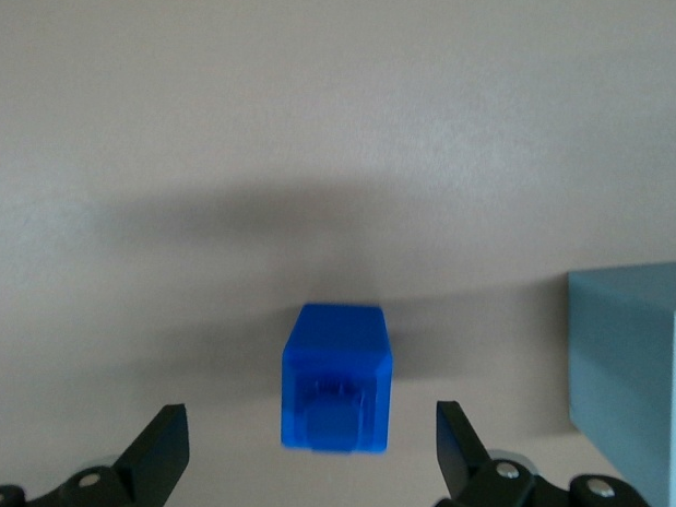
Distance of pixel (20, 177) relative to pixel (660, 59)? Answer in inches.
Approximately 13.9 in

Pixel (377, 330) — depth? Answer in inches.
Approximately 8.0 in

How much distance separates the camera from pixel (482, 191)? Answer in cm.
Approximately 23.0 cm

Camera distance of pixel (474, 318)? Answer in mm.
Approximately 240 mm

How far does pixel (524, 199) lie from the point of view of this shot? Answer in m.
Approximately 0.229 m

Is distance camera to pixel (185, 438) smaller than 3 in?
No

